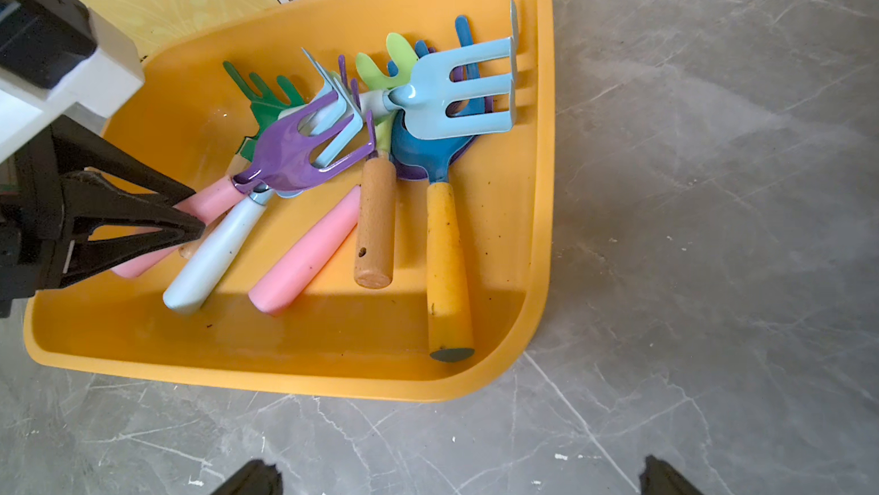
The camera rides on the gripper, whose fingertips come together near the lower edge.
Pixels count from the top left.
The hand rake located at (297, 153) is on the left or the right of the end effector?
left

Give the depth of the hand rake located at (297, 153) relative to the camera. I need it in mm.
255

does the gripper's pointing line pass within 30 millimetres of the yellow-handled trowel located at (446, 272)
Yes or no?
yes

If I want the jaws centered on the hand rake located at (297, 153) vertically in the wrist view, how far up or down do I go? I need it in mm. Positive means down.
-33

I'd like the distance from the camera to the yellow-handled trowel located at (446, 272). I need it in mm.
214

